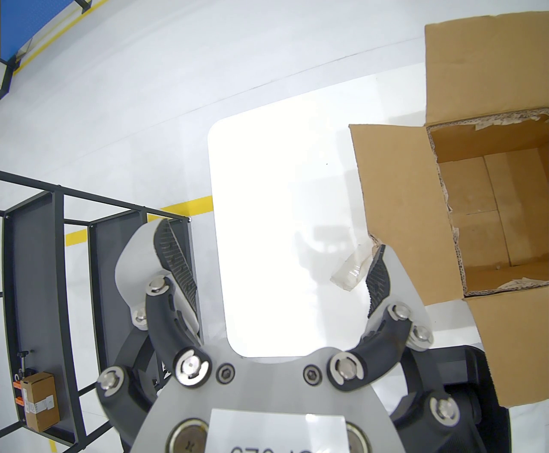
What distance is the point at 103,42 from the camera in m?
1.686

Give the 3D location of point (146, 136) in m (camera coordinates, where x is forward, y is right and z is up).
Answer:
(1.405, -0.840, 0.660)

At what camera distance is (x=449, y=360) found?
2.165 ft

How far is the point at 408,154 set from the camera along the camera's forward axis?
26.2cm

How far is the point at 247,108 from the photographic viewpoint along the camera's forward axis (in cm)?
123.6

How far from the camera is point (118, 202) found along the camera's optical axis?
78.6cm

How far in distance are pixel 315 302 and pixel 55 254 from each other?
0.743m

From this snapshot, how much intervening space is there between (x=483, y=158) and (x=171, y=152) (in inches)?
58.03

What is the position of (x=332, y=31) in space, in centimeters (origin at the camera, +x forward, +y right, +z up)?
(115.7, 39.7, 119.2)

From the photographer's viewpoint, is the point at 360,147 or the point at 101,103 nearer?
the point at 360,147

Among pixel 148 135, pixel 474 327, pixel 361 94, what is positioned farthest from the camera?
pixel 148 135

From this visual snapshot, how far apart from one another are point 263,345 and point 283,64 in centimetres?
148.4

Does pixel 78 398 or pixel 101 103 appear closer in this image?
pixel 78 398

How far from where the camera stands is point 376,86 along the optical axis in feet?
1.461

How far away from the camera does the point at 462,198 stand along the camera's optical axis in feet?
1.245

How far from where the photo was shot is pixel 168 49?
1457mm

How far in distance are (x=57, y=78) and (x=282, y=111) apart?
2805mm

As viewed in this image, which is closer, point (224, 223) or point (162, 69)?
point (224, 223)

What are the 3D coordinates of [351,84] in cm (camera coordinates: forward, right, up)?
(46.0, 19.6, 33.9)

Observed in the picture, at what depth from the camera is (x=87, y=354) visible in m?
1.319

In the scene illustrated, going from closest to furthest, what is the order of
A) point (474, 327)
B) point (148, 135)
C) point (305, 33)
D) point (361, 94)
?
point (474, 327), point (361, 94), point (305, 33), point (148, 135)

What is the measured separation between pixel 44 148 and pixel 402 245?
2.797m

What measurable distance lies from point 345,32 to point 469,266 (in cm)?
146.4
